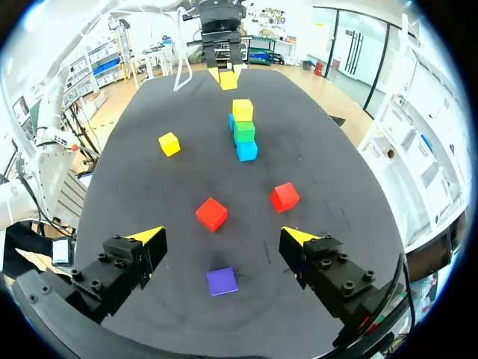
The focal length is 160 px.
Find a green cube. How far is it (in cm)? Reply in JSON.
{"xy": [244, 130], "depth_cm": 25.6}
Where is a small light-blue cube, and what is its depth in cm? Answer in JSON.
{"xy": [246, 149], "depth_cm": 27.1}
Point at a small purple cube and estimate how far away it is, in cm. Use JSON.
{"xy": [221, 280], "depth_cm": 14.7}
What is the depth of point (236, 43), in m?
0.24
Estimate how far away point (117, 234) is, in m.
0.20
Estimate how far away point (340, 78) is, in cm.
318.0
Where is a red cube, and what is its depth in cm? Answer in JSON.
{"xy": [211, 213], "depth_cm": 19.8}
